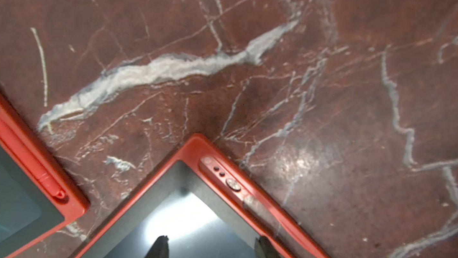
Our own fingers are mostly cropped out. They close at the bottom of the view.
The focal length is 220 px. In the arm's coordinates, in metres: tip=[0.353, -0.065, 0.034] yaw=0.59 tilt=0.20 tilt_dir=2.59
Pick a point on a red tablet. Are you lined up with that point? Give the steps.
Red tablet: at (200, 203)
Spot straight below the gripper: (215, 216)
Offset right in the image ~ -0.009 m
Offset up in the image ~ 0.007 m
Image right, in the arm's axes = (cos(yaw), sin(yaw)) = (cos(0.59), sin(0.59)) = (0.831, 0.556)
Image up, in the arm's axes = (-sin(yaw), cos(yaw)) = (-0.556, 0.831)
Move = offset right * image right + offset up * image up = -0.009 * (0.831, 0.556) + 0.007 * (-0.556, 0.831) = (-0.011, 0.001) m
Target = tip + move = (0.353, -0.065) + (-0.011, 0.001) = (0.342, -0.064) m
Distance to move = sqrt((-0.011)**2 + 0.001**2) = 0.011 m
Lined up (within 0.02 m)? 0.011 < 0.02, so yes
